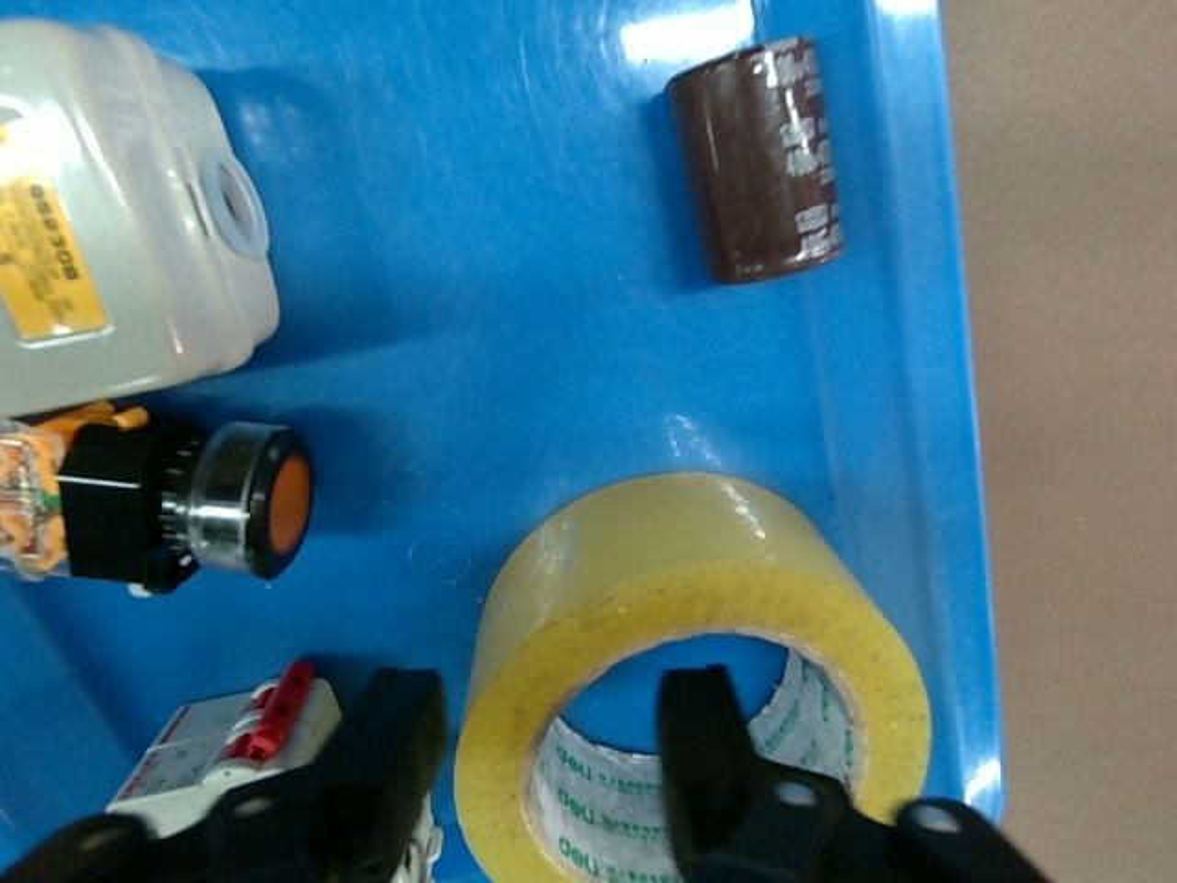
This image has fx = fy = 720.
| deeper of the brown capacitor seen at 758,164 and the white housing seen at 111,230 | brown capacitor |
